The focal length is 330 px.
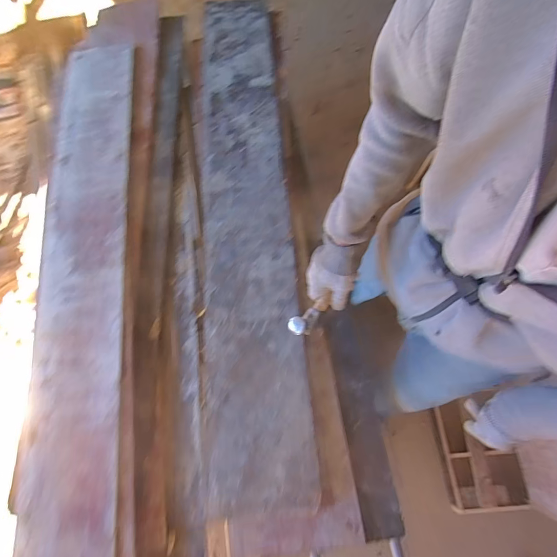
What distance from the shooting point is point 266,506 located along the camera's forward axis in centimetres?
74.5

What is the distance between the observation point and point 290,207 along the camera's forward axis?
102.3cm

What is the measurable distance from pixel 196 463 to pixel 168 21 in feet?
5.590

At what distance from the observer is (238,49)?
1.320 m

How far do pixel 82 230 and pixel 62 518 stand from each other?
762 mm

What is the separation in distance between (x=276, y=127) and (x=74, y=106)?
0.768 meters

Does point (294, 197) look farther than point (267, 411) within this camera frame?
Yes

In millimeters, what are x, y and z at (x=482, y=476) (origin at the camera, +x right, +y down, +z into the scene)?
(739, 726, 1250)

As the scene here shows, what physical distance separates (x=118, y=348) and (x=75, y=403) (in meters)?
0.165

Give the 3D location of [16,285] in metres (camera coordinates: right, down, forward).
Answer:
(-1.273, 0.033, 1.485)

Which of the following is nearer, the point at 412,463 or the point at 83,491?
the point at 83,491

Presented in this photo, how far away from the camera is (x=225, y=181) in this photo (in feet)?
3.538

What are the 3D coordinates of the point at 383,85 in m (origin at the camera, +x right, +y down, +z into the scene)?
(0.118, -0.220, 0.387)

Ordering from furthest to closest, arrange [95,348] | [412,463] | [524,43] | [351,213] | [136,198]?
[412,463]
[136,198]
[95,348]
[351,213]
[524,43]

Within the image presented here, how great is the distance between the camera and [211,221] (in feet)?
3.313

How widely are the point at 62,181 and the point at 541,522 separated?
7.503ft

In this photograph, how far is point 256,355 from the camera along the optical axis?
0.869 meters

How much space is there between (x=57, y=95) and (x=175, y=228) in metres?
0.810

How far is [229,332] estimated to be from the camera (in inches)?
34.82

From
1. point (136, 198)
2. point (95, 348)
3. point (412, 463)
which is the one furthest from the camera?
point (412, 463)

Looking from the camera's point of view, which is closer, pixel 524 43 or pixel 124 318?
pixel 524 43

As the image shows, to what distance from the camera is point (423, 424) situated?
1337 mm

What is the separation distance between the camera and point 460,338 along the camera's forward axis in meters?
0.511
